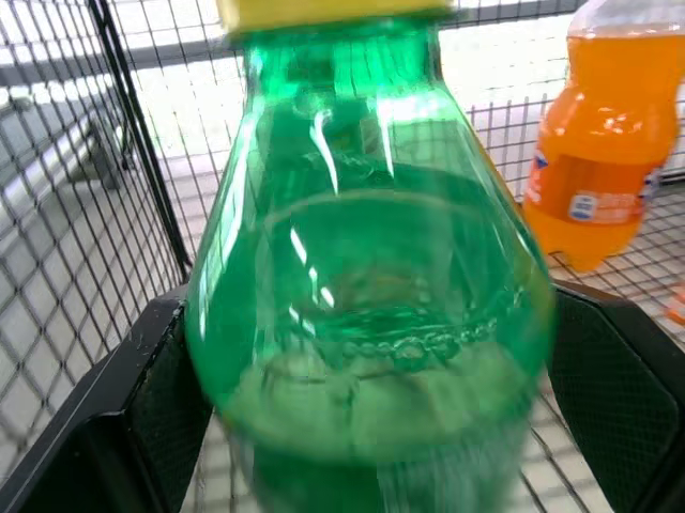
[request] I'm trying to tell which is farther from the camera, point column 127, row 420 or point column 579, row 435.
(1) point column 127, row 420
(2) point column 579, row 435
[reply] (2)
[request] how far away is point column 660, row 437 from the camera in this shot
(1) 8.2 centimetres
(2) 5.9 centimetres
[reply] (2)
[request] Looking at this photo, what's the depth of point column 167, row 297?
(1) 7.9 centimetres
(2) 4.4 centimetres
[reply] (1)
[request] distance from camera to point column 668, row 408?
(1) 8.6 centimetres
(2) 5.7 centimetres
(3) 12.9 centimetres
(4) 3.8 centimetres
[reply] (2)
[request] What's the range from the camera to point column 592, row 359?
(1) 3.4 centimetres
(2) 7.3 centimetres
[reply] (2)
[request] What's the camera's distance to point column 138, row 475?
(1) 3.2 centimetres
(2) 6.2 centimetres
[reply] (2)
